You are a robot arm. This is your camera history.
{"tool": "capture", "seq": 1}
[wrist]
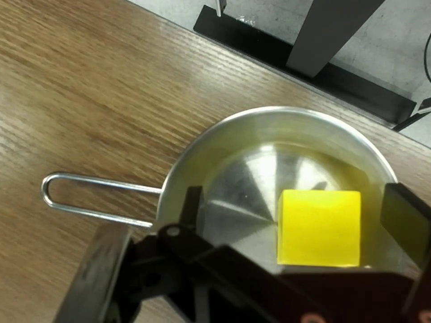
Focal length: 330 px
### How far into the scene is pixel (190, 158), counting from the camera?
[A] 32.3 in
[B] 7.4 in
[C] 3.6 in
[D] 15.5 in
B

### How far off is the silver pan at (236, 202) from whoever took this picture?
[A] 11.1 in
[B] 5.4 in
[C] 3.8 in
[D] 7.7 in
D

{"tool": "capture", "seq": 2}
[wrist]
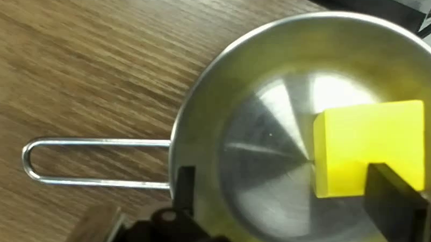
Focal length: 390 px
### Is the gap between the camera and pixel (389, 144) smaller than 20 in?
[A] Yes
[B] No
A

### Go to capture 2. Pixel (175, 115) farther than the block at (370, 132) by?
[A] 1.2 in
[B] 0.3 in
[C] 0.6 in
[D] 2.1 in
A

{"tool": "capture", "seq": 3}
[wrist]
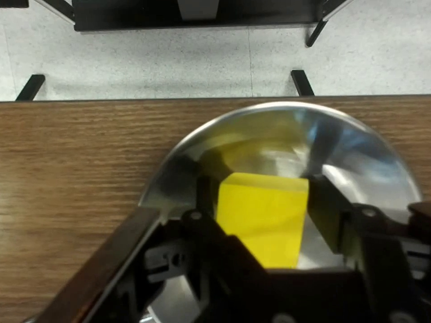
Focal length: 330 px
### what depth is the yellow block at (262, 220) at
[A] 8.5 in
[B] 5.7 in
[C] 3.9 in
B

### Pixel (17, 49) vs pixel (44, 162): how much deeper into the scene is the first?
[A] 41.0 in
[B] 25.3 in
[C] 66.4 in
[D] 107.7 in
B

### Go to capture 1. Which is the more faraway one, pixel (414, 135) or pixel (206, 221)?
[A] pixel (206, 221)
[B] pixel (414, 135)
B

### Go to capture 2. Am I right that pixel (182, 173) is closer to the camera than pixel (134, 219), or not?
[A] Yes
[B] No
A

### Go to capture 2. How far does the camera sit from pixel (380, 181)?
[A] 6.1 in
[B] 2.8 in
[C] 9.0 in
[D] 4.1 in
A

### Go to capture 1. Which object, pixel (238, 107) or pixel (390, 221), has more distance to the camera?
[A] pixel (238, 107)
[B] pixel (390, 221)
A

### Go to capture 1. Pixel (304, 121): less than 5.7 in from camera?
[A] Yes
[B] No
B

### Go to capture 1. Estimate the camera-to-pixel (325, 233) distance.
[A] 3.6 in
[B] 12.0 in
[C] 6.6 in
C

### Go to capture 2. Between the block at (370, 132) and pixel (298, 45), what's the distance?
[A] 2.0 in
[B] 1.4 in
A

